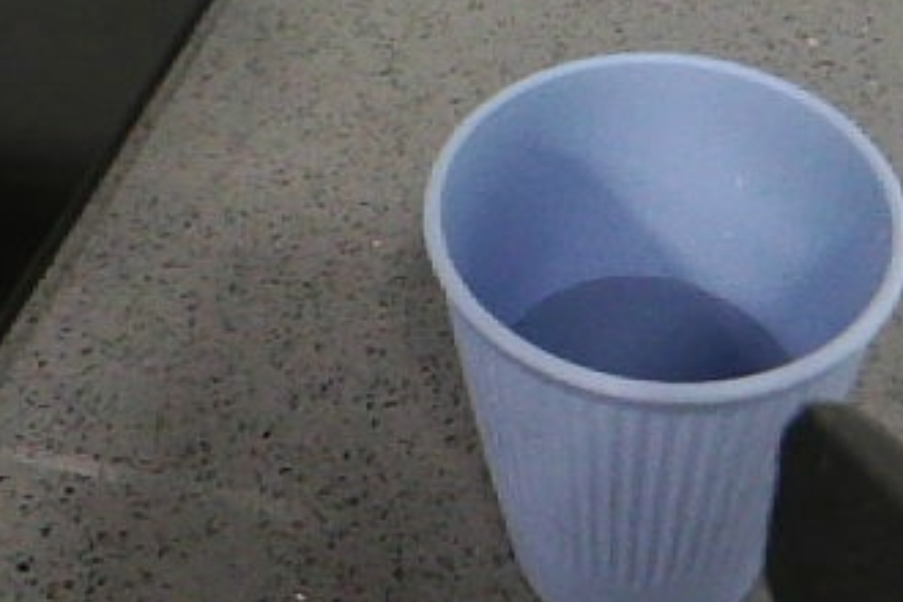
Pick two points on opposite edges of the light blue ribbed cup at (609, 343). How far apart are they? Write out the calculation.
True size ≈ 10.5 cm
Edges: (512, 534), (750, 69)
Apparent size = √((750 - 512)² + (534 - 69)²) = 522 px
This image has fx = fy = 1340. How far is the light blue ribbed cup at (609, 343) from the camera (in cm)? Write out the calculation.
Distance = focal length × true size / apparent size = 1340 × 10.5 / 522 = 27.0 cm
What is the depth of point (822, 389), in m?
0.21
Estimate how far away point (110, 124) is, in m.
0.41
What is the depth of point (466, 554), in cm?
30.6
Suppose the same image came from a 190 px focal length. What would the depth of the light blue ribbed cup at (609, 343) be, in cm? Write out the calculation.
Distance = focal length × true size / apparent size = 190 × 10.5 / 522 = 3.8 cm
